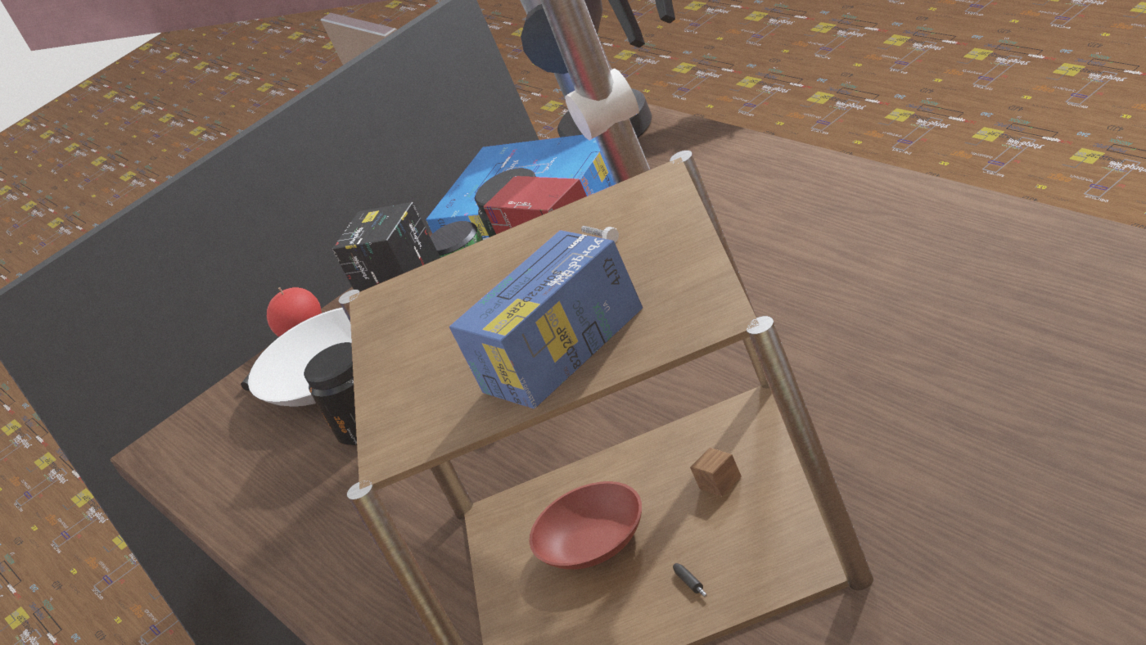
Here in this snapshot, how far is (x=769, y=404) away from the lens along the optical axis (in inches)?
67.12

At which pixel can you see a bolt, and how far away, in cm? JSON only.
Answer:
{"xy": [605, 233], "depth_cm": 150.9}

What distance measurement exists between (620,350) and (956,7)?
307.8cm

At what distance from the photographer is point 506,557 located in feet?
5.462

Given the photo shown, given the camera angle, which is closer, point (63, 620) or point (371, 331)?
point (371, 331)

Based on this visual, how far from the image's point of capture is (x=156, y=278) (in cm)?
245.8

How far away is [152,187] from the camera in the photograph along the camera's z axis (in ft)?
17.222

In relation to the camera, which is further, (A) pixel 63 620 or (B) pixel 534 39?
(A) pixel 63 620

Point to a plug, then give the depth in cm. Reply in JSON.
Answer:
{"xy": [689, 579], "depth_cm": 152.5}

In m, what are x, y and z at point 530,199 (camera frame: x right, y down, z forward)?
(-0.046, -0.132, 1.865)

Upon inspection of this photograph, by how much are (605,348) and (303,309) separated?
0.860m

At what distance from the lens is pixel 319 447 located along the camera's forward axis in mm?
1971

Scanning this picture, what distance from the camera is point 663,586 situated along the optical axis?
1.546 metres

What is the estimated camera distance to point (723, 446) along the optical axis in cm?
167.8

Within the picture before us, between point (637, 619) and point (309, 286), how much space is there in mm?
1207

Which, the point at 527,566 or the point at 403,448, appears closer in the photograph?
the point at 403,448

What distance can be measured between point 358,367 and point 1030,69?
2.685 m

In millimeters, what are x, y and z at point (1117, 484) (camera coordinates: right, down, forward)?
(453, 135, 1444)

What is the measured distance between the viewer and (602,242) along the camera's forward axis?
137.8 centimetres
